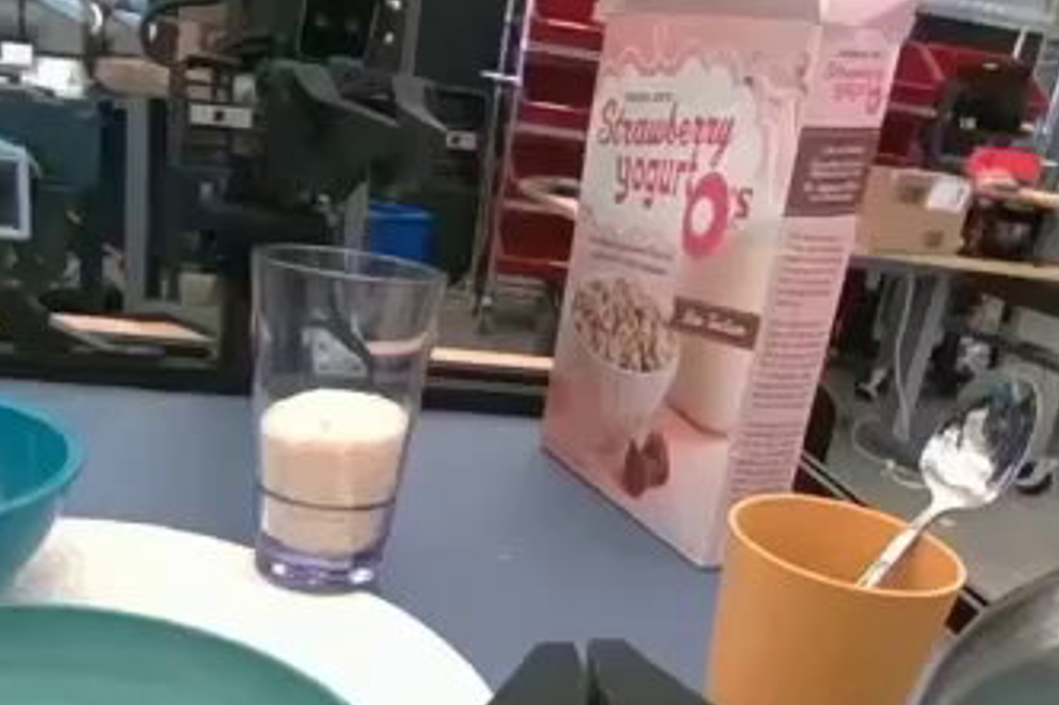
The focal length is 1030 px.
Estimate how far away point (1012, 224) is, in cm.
357.2
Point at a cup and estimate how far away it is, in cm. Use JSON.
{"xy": [349, 304], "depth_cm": 41.7}
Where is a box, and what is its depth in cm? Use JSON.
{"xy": [913, 199], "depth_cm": 310.5}
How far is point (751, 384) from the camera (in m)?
0.523
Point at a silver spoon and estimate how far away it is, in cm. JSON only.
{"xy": [971, 460], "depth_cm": 35.9}
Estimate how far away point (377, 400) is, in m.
0.439
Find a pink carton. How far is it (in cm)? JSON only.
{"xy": [760, 33], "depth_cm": 49.0}
